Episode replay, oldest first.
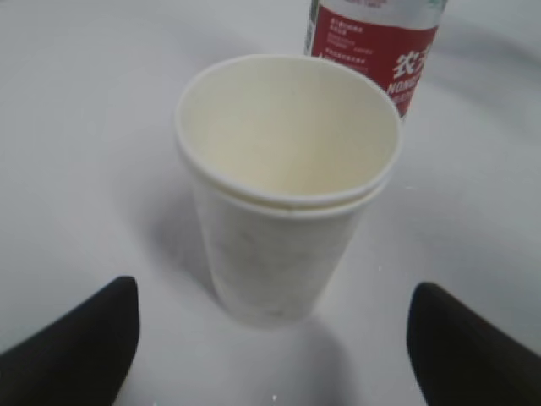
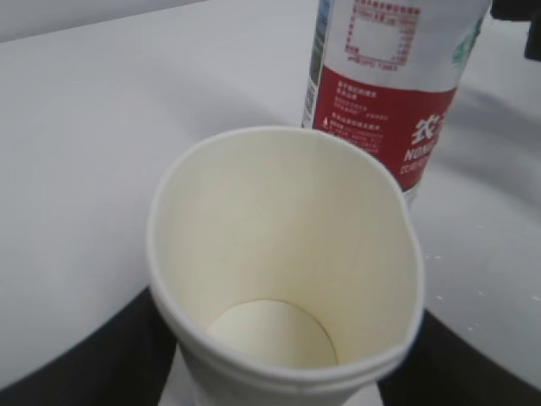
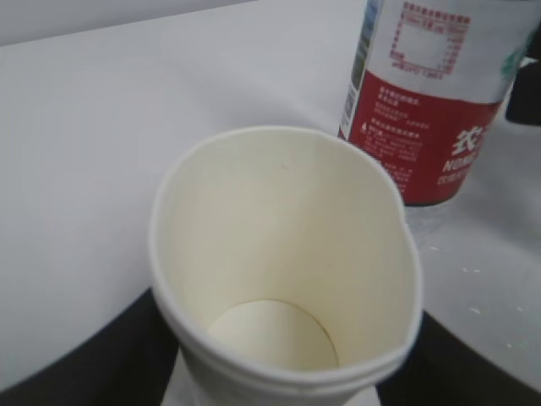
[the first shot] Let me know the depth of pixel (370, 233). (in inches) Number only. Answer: 7.8
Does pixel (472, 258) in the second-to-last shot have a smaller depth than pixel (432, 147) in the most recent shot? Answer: nope
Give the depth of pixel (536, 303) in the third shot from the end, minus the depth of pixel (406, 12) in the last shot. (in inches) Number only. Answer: 1.5
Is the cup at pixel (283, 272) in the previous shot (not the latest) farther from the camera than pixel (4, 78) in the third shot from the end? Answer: nope
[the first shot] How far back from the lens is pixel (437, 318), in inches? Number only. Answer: 4.0
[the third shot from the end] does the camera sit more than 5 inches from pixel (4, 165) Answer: yep
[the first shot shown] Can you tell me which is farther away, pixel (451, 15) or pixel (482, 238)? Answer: pixel (451, 15)
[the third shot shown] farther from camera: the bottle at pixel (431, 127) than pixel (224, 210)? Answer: yep
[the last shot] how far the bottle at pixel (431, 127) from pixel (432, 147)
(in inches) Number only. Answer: 0.3
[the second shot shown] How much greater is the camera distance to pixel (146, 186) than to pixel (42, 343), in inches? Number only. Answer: 2.8
